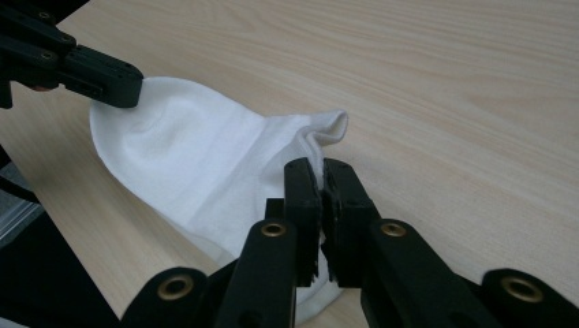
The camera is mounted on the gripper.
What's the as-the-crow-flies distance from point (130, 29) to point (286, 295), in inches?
15.6
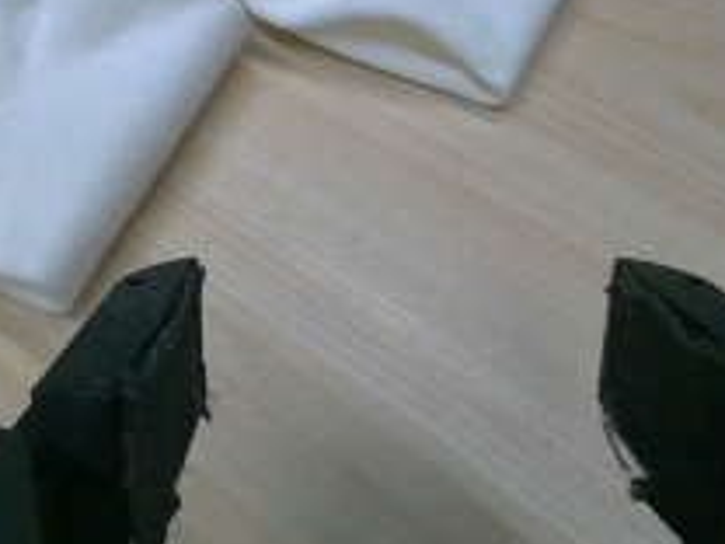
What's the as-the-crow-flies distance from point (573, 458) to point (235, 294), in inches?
2.7
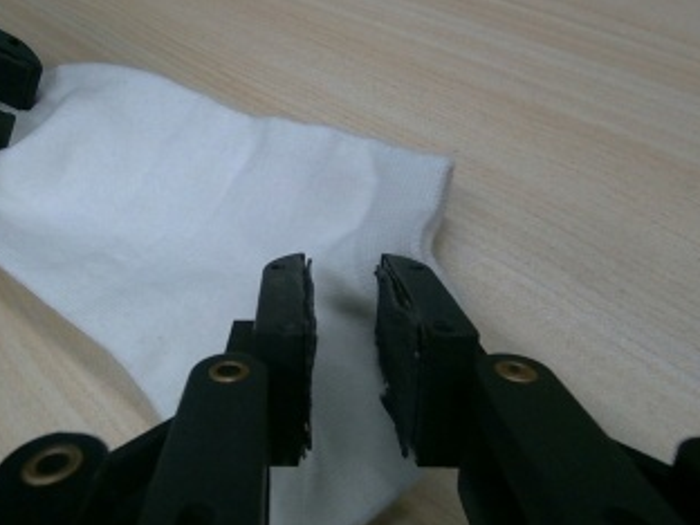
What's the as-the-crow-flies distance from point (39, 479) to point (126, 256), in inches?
3.2
